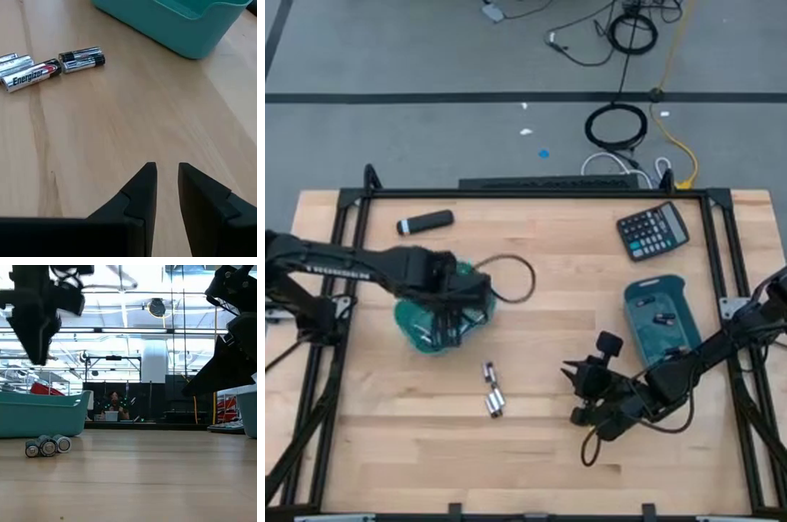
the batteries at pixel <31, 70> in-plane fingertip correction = Left by 0.109 metres, up by 0.035 metres.
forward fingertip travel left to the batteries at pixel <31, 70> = 0.105 metres.
